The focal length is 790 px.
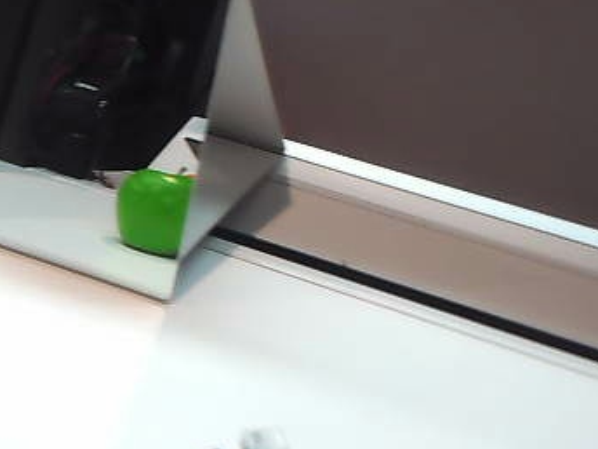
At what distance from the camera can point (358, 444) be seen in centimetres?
45.3

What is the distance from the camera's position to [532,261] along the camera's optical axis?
0.619 metres

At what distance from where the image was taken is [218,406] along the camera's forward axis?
0.461m

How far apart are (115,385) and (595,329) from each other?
328mm

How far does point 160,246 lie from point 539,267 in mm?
293

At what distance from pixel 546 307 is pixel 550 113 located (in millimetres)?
144

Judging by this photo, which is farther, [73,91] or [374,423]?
[73,91]

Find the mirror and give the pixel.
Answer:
(75, 56)

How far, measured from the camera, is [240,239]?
0.590 m

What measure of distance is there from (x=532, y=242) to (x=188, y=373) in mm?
309

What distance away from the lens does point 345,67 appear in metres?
0.624

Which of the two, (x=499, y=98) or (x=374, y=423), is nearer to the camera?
(x=374, y=423)

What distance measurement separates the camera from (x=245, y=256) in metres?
0.573

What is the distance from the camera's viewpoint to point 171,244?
51.1 cm

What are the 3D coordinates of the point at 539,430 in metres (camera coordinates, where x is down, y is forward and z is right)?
(0.121, 0.479, 0.143)

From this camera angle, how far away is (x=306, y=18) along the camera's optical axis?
610mm

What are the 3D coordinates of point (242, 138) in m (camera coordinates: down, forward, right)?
(-0.074, 0.676, -0.049)
